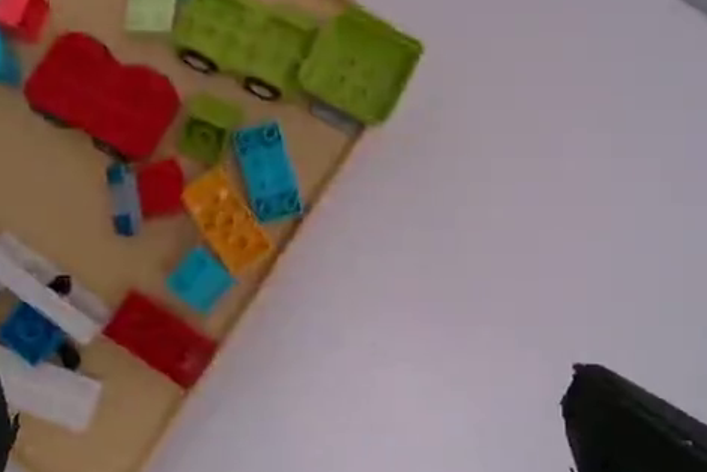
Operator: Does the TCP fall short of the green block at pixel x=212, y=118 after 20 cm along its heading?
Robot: Yes.
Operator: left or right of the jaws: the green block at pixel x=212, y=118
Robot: left
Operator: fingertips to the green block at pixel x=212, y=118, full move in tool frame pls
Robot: Left: 5.0 cm, then down: 5.5 cm, then forward: 29.4 cm.
